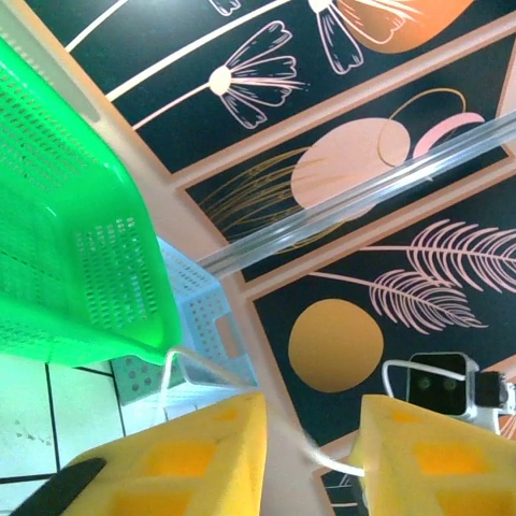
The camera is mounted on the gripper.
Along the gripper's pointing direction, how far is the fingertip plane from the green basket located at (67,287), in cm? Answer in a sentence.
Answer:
Projected onto the approach axis, the distance from the fingertips to the green basket located at (67,287) comes to 32.0 cm.
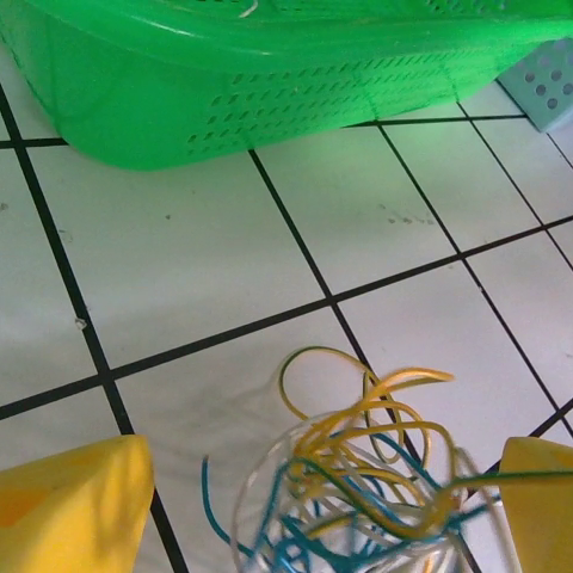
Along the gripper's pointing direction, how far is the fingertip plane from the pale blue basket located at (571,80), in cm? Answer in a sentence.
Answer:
Projected onto the approach axis, the distance from the fingertips to the pale blue basket located at (571,80) comes to 33.3 cm.
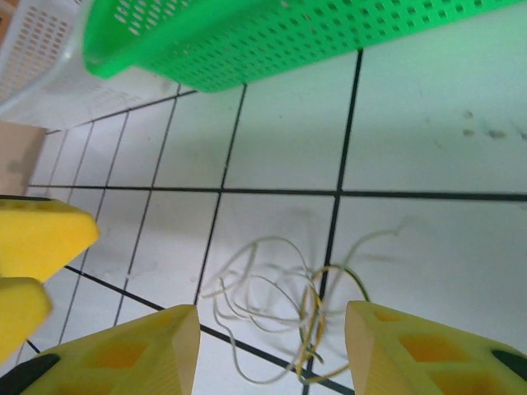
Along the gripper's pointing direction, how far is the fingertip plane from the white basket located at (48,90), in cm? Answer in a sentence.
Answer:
Projected onto the approach axis, the distance from the fingertips to the white basket located at (48,90) comes to 24.3 cm.
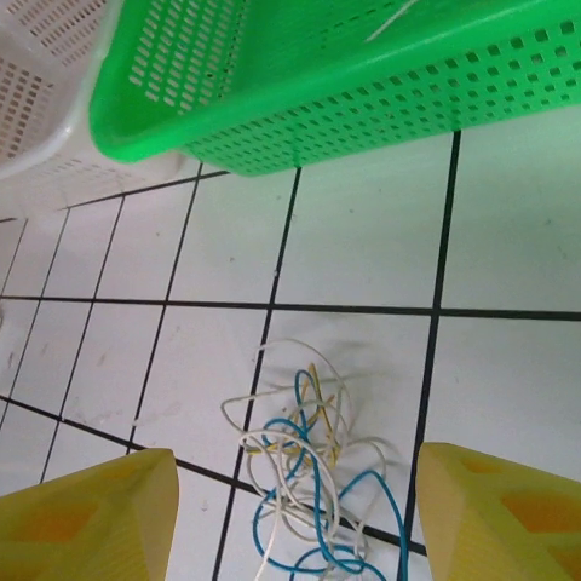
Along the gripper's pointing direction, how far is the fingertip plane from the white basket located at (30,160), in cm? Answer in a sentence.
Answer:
Projected onto the approach axis, the distance from the fingertips to the white basket located at (30,160) comes to 23.9 cm.
